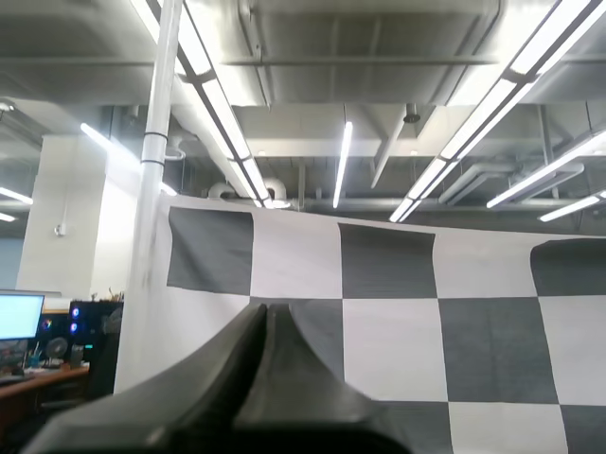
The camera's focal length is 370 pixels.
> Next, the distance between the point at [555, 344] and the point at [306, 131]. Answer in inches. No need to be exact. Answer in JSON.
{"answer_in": 143}
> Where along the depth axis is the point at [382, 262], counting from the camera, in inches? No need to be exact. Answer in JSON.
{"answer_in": 25}
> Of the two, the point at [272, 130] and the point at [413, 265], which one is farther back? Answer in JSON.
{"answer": "point at [272, 130]"}
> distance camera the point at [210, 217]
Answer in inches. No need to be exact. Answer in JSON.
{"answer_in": 27}
